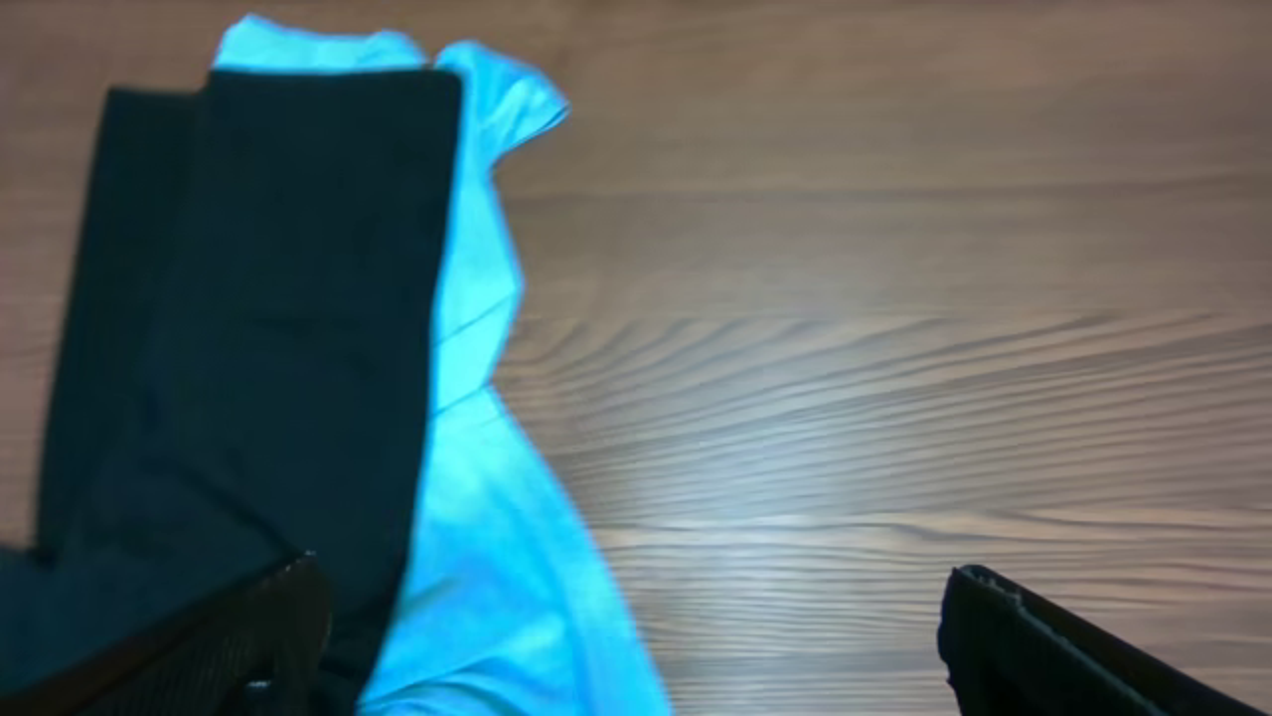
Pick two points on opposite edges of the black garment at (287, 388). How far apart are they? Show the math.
True size ≈ 22.0 cm
Edge pixels: (61, 364), (426, 404)
Size in pixels = √((426 − 61)² + (404 − 364)²) = 367 px
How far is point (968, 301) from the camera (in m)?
0.41
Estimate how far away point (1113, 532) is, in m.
0.37
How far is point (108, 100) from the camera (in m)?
0.43
